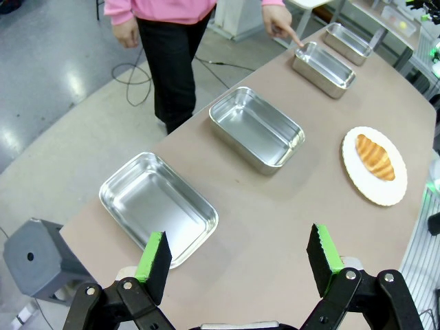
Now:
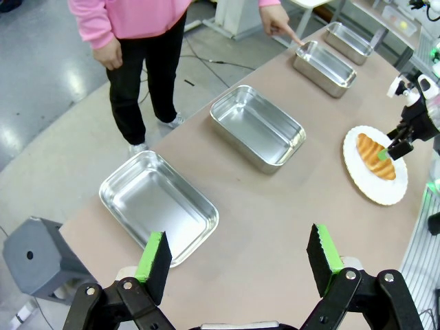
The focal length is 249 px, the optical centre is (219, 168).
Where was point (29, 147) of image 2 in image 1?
[29, 149]
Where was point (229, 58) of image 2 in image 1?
[229, 59]
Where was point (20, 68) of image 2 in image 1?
[20, 70]
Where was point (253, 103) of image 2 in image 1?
[252, 105]
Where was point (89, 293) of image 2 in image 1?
on the gripper
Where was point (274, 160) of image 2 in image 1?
[273, 161]
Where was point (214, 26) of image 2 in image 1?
[214, 27]
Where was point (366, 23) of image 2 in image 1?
[365, 23]
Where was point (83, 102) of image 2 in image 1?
[83, 103]
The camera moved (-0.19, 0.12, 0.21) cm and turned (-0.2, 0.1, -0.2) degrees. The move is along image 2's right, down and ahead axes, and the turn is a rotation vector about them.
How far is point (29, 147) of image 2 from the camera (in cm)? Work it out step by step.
Match in image 1: (29, 149)
Lens distortion: too large to triangulate
Depth: about 137.3 cm
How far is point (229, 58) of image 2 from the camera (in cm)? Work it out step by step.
Match in image 1: (229, 59)
Lens distortion: too large to triangulate
Depth: about 194.9 cm
